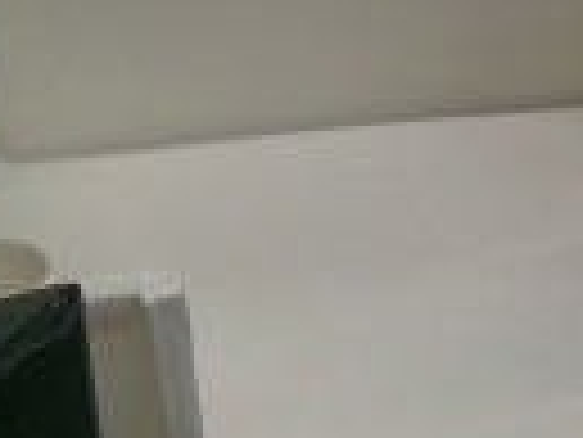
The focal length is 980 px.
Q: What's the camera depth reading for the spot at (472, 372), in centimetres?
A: Roughly 25.7cm.
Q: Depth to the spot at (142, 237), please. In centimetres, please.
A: It's roughly 30.0cm from the lens.
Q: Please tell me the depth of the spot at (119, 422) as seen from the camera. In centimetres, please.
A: About 15.9cm from the camera.
